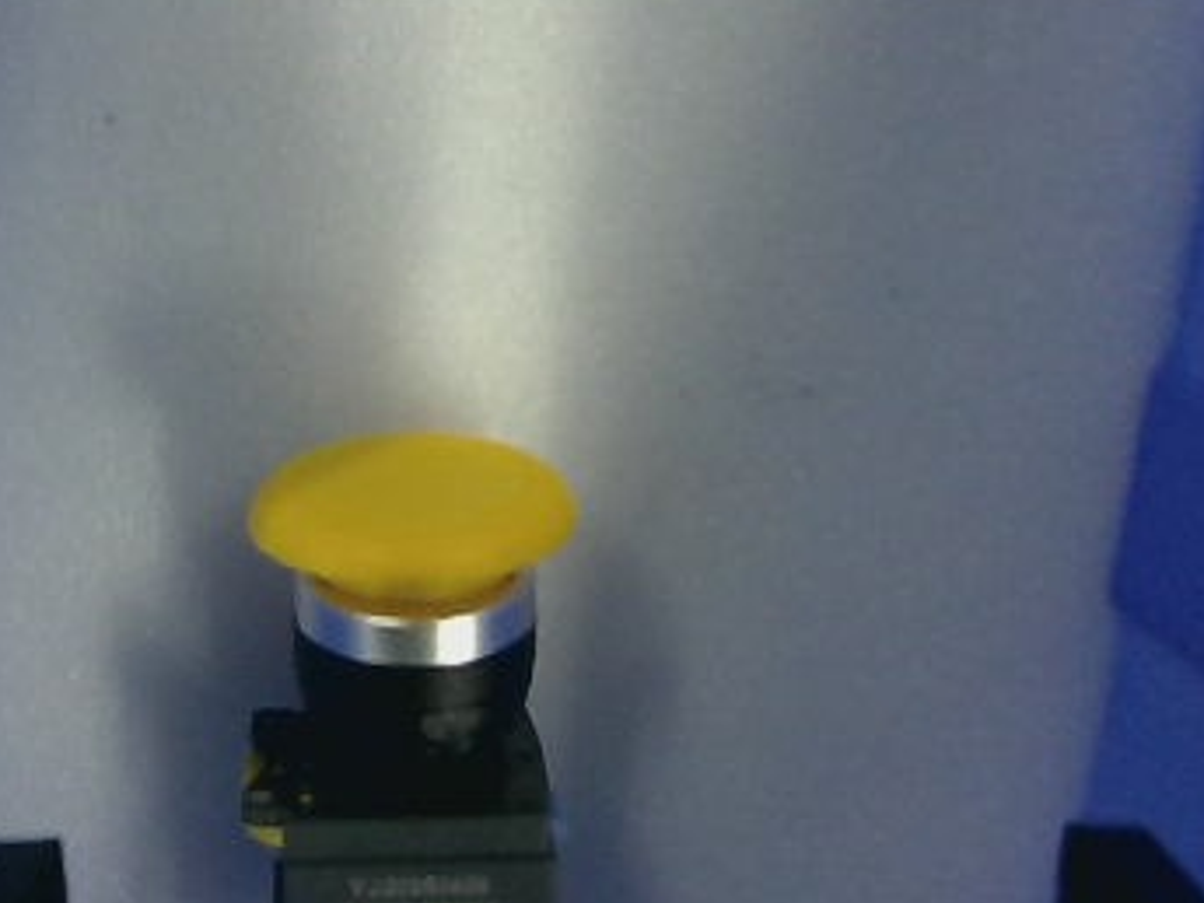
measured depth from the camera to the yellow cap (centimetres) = 18.8
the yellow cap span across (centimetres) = 3.9
